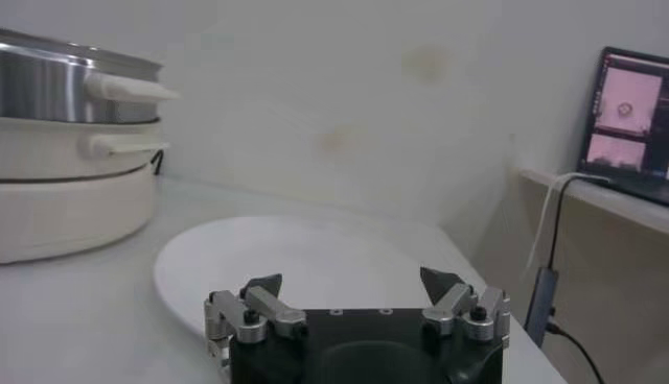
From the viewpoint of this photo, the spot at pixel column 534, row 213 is 0.74 m away.
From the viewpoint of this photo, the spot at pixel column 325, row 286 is 0.41 m away.
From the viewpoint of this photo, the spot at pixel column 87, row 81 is 0.34 m away.
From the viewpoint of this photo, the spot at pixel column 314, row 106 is 0.70 m away.
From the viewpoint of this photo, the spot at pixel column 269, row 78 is 0.69 m away.
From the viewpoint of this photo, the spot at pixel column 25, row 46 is 0.30 m away.
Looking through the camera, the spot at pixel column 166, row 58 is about 0.70 m away.
